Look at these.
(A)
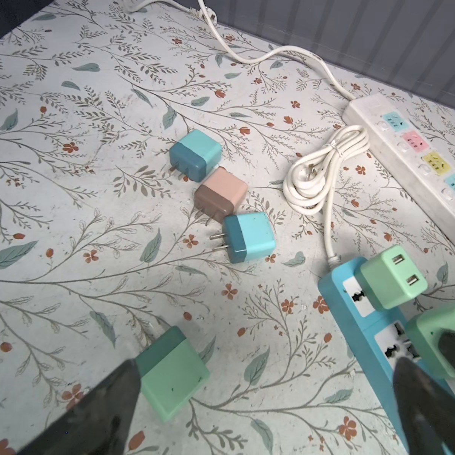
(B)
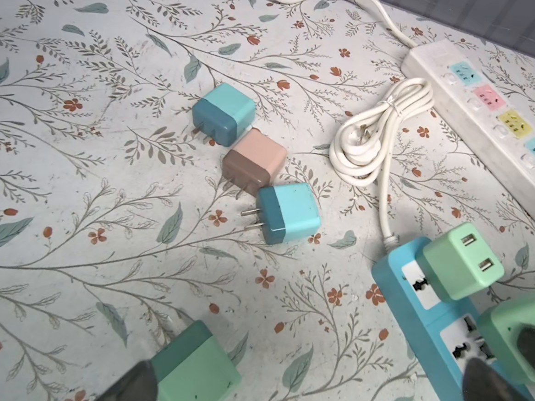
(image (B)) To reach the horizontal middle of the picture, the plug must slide left.
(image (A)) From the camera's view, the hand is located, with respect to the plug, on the left.
